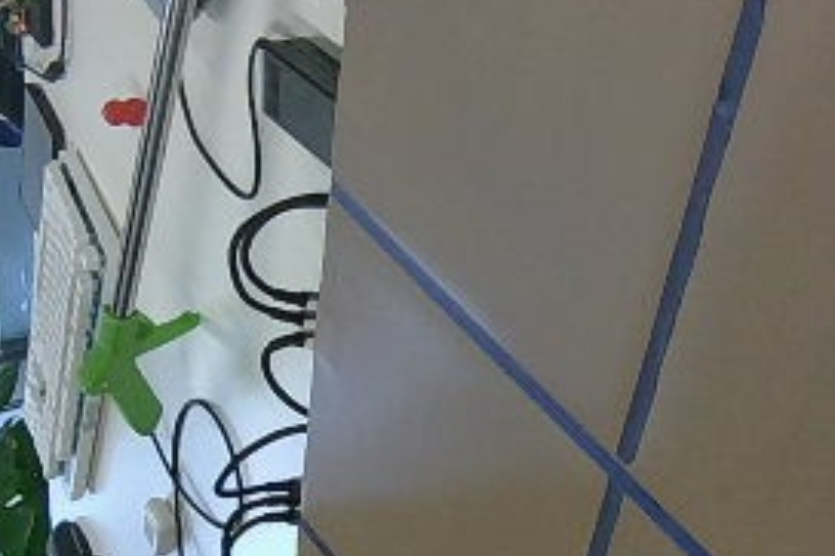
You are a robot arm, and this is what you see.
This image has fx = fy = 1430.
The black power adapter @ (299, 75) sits 0.83 m from the camera.
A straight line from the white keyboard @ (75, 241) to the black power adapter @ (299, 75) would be 0.50 m long.
